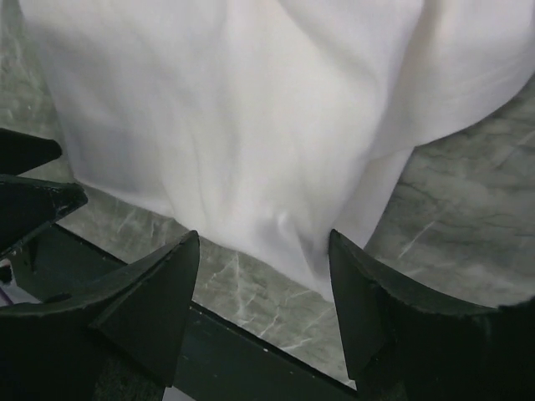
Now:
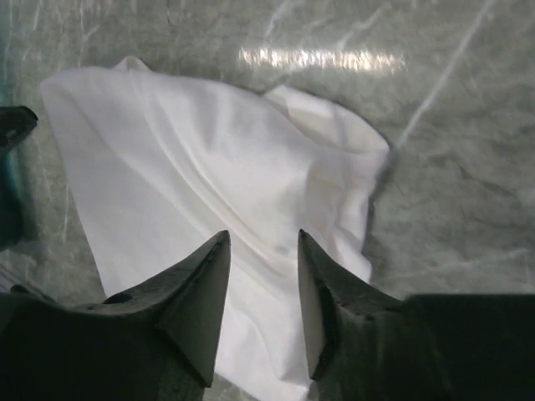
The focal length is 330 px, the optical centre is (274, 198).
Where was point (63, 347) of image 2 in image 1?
on the gripper
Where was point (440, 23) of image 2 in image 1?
out of view
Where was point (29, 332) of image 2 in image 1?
on the gripper
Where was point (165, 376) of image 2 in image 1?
on the gripper
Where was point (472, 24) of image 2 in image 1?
out of view
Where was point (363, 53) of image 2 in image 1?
out of view
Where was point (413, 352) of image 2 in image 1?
on the gripper
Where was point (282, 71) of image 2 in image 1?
out of view
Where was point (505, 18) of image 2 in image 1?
out of view
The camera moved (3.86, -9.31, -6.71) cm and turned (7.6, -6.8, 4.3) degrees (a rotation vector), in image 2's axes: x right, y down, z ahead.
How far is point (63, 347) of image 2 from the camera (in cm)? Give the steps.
In image 1: it moves with the camera, so can't triangulate
Depth by eye: about 3.9 cm
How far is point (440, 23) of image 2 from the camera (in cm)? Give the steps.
In image 1: out of view, so can't triangulate
Depth by eye: about 16.2 cm
